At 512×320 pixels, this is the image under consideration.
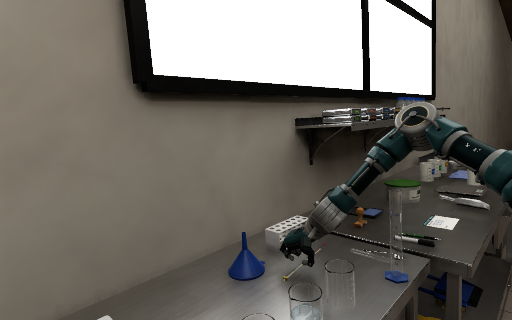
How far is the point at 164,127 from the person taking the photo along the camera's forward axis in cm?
95.6

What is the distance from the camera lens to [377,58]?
203.3 cm

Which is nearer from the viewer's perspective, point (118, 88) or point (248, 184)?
point (118, 88)

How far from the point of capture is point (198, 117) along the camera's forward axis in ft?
3.432

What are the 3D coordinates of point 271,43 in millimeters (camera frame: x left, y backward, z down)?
(-69, -1279, -515)

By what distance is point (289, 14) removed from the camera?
135.7cm

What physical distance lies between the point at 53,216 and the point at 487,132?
693.1 centimetres

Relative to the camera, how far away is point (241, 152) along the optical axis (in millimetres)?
1196

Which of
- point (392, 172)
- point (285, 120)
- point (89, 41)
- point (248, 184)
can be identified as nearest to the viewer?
point (89, 41)

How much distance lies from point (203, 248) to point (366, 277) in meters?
0.573

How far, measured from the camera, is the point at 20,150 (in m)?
0.700

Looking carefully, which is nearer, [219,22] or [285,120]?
[219,22]

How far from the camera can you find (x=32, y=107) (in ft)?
2.341

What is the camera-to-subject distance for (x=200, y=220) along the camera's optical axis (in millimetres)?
1068

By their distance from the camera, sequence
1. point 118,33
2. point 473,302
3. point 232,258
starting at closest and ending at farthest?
point 118,33 < point 232,258 < point 473,302

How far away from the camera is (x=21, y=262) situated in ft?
2.328

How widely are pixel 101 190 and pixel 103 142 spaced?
0.138m

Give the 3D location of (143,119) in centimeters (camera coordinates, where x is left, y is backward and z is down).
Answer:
(35.2, -90.7, -12.7)

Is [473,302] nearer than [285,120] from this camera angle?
No

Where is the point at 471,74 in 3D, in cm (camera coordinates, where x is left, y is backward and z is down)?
(-321.7, -432.1, -127.7)

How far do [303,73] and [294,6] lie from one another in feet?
1.022

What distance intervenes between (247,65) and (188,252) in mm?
763

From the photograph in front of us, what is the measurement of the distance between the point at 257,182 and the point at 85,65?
0.760m
